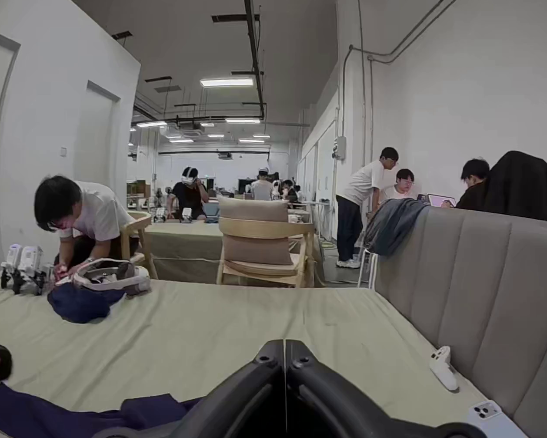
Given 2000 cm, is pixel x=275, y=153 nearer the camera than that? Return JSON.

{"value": true}

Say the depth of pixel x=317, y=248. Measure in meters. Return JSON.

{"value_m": 2.01}

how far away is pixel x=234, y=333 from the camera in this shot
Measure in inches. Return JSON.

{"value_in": 25}

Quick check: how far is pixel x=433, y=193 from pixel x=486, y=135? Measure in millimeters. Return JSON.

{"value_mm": 967}

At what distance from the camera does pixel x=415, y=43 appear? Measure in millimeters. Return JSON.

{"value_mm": 2471}

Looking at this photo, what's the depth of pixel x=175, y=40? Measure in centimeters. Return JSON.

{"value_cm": 555}

